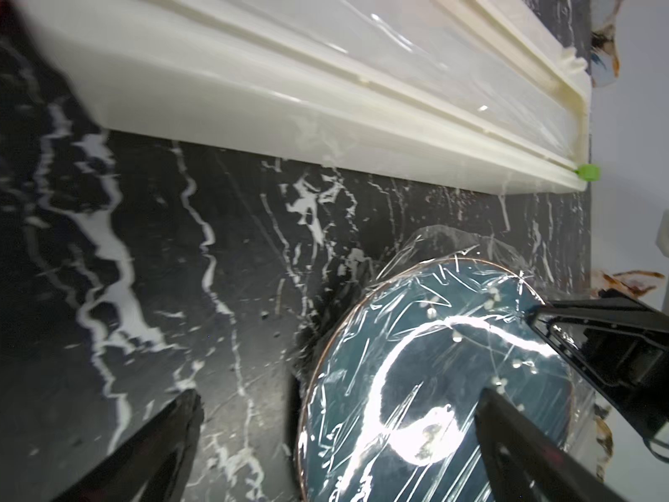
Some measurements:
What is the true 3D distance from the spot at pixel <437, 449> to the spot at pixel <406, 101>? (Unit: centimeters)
22.5
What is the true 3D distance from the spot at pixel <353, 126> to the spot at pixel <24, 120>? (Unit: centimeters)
11.9
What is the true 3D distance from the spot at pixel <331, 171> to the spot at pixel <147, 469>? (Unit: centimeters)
15.2
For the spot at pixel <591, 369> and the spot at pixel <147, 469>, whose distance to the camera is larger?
spot at pixel <591, 369>
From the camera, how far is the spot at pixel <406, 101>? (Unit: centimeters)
10.8
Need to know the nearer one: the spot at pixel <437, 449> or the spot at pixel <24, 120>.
spot at pixel <24, 120>
